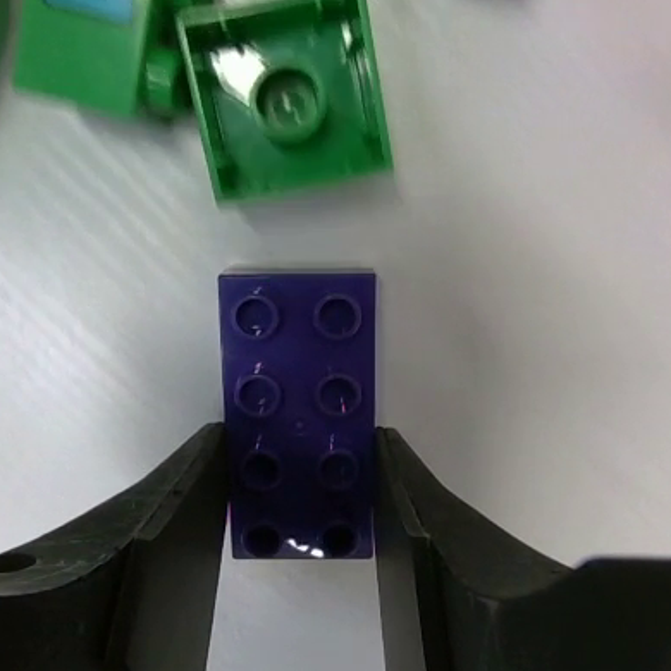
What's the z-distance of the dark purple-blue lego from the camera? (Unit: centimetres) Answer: 13.4 centimeters
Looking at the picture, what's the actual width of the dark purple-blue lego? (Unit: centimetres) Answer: 3.0 centimeters
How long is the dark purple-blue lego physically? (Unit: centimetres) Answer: 6.0 centimeters
